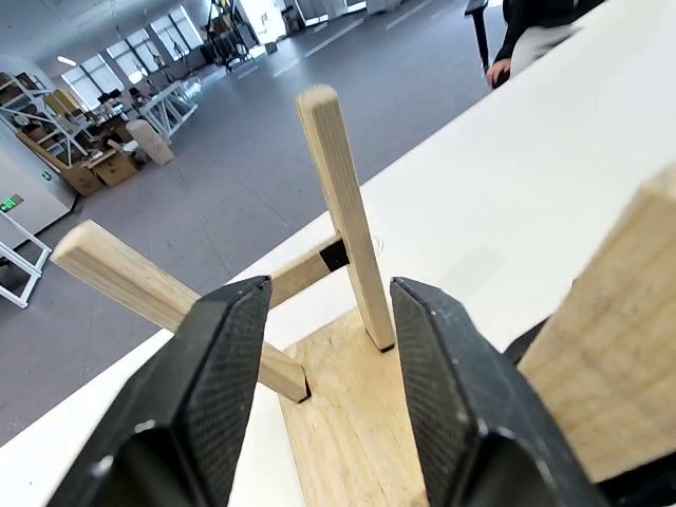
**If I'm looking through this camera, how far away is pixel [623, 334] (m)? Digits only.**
0.066

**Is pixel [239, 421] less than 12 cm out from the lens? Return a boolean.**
True

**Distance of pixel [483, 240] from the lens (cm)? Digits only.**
36.7

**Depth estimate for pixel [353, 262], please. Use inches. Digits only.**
8.6

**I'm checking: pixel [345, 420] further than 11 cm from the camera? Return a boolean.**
True

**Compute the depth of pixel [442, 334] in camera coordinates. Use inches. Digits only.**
2.6

